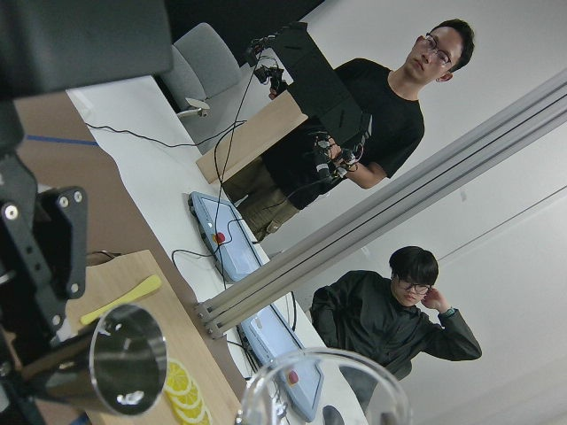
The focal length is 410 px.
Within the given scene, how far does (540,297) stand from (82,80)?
2761 millimetres

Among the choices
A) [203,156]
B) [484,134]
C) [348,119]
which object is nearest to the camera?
[484,134]

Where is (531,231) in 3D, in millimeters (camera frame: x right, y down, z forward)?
(1410, 117, 2340)

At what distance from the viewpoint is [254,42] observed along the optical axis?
1402 millimetres

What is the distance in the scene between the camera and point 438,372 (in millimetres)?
2561

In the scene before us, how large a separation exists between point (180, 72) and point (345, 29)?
3.347 ft

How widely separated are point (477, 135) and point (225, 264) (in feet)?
2.343

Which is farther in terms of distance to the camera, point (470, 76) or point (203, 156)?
point (470, 76)

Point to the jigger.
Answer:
(125, 359)

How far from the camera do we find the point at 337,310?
1828 mm

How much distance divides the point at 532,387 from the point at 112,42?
2.957 m

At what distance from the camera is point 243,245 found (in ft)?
4.119

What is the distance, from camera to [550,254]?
2.330 metres

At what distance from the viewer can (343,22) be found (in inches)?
97.65

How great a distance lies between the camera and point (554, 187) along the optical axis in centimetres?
228.7

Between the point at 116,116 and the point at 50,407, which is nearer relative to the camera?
the point at 50,407

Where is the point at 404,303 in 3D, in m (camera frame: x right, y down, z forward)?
(0.529, 0.407, 1.808)

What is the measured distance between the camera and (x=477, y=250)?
2.423 meters
